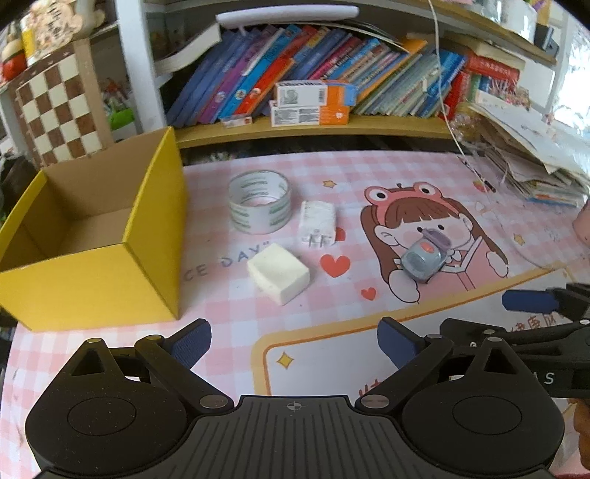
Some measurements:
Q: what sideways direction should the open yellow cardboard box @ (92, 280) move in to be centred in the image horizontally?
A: right
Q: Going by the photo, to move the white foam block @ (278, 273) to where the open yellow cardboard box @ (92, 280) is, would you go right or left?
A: left
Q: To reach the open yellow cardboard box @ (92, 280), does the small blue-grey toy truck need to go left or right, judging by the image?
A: left
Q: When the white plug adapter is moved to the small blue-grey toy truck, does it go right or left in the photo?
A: right
